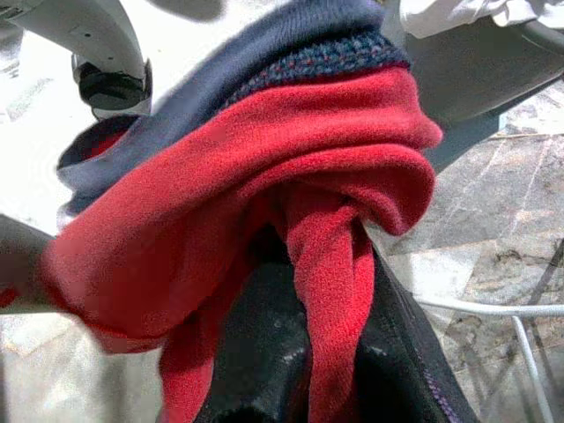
closer to camera: point (525, 162) or point (278, 181)?
[A] point (525, 162) [B] point (278, 181)

[B]

closer to camera: point (385, 62) or point (463, 225)?
[A] point (385, 62) [B] point (463, 225)

[A]

closer to camera: point (392, 208) or point (126, 385)?
[A] point (126, 385) [B] point (392, 208)

[B]

How far from the camera would you say point (92, 369) is?
[A] 146.8 cm [B] 69.7 cm

[B]

